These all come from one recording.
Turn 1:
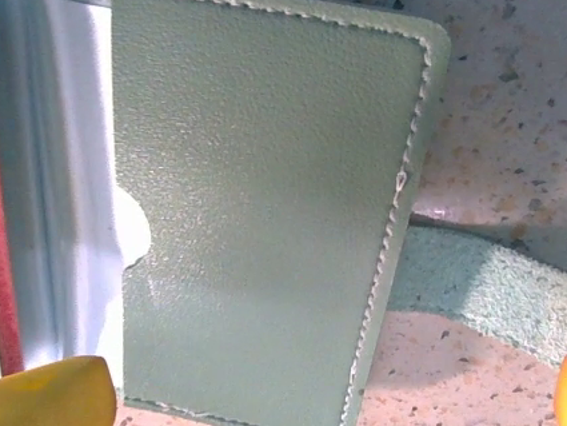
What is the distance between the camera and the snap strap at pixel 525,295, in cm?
10.5 cm or so.
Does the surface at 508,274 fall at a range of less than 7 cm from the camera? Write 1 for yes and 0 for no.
0
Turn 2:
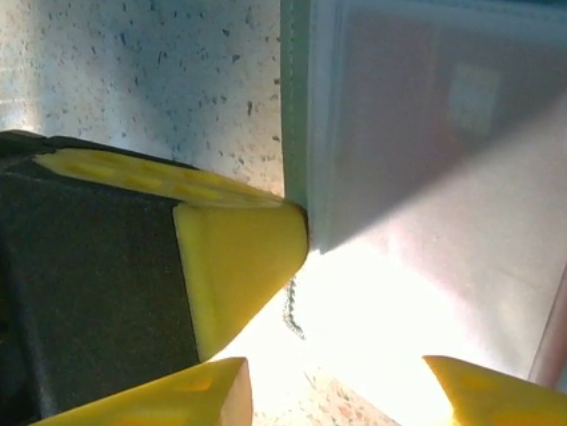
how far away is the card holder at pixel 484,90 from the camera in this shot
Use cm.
8.0 cm.
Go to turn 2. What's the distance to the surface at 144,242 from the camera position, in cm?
Its depth is about 10.4 cm.
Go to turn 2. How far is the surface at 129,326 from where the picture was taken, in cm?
10.8 cm.
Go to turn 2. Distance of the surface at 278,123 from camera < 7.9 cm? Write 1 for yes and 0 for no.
0
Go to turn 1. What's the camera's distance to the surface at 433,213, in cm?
Maybe 10.8 cm.
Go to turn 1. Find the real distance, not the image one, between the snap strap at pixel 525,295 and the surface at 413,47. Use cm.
Looks like 5.7 cm.
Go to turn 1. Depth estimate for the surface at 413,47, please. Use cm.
8.5 cm or so.
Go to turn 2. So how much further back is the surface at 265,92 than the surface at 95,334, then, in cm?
That's about 3.3 cm.
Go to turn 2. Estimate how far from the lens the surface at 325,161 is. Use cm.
Approximately 11.4 cm.
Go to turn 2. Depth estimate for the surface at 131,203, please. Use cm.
Approximately 10.2 cm.
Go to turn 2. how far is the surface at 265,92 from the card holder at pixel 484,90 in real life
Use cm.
It comes to 7.2 cm.
